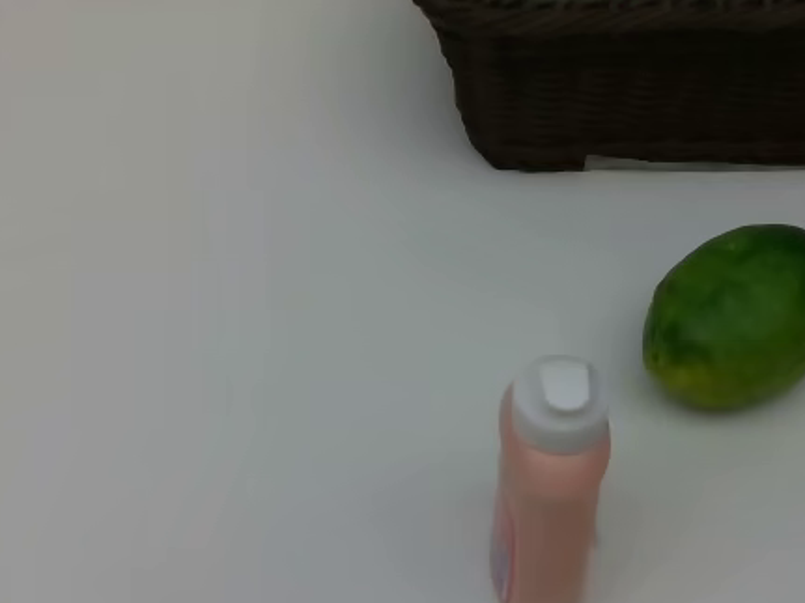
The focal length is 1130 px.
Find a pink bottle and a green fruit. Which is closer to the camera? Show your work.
Pink bottle: at (555, 445), depth ~ 31.8 cm
Green fruit: at (748, 314), depth ~ 40.9 cm
Compare the depths: 31.8 < 40.9
Closer: pink bottle
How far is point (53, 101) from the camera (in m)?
0.576
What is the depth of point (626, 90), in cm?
49.4
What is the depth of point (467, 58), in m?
0.487
